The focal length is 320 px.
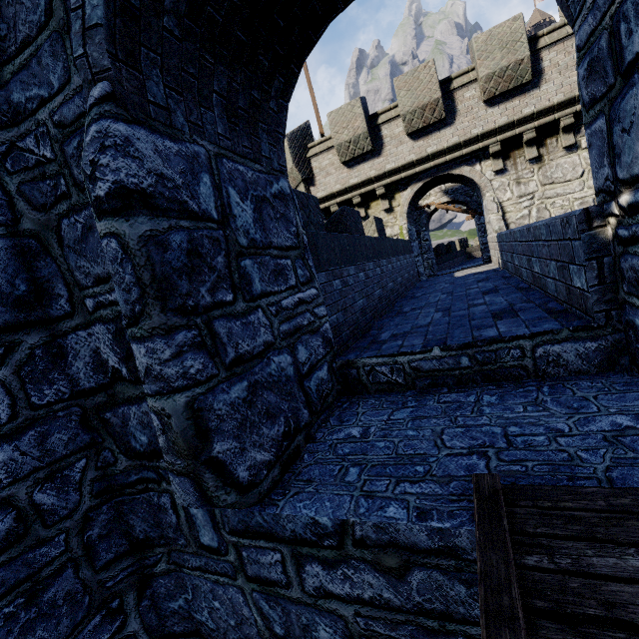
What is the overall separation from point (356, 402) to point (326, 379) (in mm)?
449

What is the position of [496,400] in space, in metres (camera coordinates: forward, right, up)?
(2.94, 1.63, -0.75)

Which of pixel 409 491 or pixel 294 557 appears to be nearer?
pixel 409 491

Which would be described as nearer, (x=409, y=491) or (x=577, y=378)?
(x=409, y=491)

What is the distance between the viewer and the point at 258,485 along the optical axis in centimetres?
237

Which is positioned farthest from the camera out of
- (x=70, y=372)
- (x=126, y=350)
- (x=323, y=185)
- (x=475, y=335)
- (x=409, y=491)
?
(x=323, y=185)

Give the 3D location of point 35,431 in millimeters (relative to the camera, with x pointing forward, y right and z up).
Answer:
(2553, -2270, -897)

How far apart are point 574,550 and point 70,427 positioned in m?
3.50

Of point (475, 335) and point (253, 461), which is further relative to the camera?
point (475, 335)

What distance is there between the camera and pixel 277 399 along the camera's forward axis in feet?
9.10

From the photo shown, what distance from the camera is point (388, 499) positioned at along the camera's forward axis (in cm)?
211

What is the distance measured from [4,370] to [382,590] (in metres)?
3.16

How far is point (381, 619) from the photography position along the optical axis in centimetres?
210

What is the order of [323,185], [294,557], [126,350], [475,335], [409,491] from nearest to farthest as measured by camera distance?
[409,491]
[294,557]
[126,350]
[475,335]
[323,185]

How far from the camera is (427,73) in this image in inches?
414

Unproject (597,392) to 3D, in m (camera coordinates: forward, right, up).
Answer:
(2.64, 2.29, -0.61)

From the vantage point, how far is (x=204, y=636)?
9.78 ft

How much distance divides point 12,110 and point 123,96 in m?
1.29

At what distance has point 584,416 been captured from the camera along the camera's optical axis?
2.38m

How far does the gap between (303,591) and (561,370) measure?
294cm

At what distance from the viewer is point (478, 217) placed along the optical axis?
18422mm

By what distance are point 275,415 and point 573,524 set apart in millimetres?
1991

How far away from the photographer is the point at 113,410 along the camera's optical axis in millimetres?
2760
